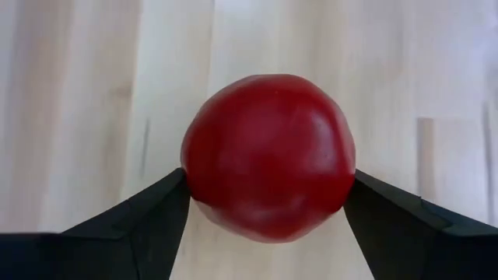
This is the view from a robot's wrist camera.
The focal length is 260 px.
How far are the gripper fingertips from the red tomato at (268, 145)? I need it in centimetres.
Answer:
Approx. 3.3 cm
